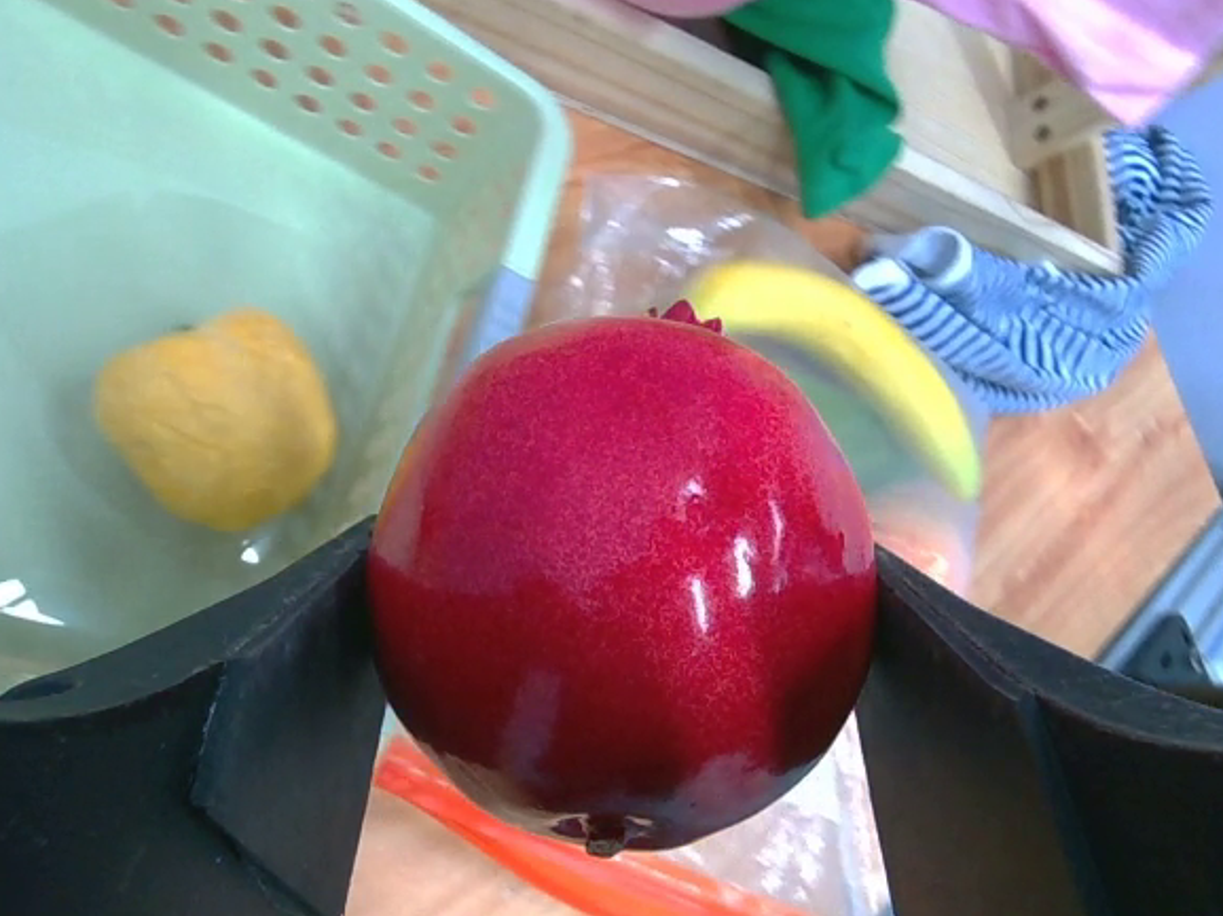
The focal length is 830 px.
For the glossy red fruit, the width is 6.7 cm.
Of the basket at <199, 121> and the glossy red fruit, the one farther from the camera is the basket.
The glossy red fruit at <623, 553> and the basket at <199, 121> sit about 26.4 cm from each other.
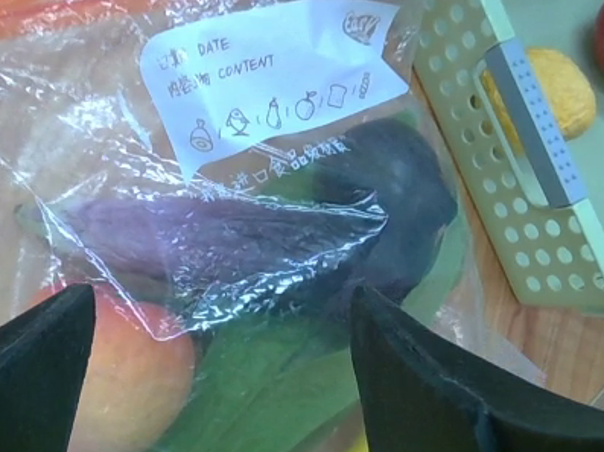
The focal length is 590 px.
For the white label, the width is 5.0 cm.
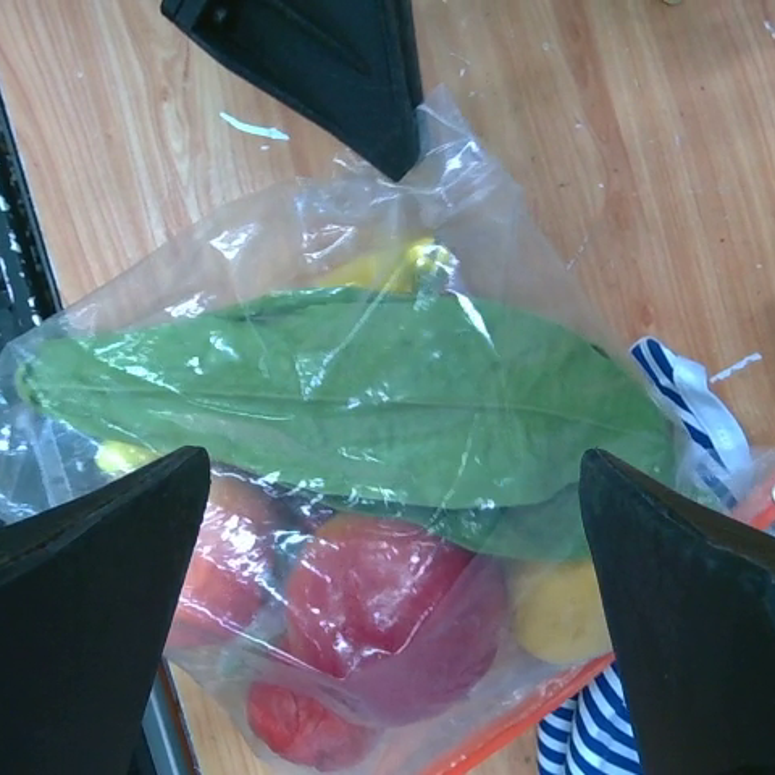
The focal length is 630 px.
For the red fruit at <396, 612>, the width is 7.4 cm.
